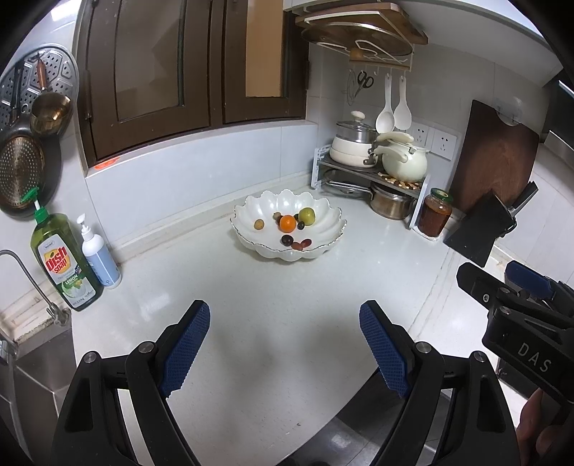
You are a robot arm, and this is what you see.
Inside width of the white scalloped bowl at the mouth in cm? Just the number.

26.5

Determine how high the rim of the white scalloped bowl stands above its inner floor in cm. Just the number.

5.8

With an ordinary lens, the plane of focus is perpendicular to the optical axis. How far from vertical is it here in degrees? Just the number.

35

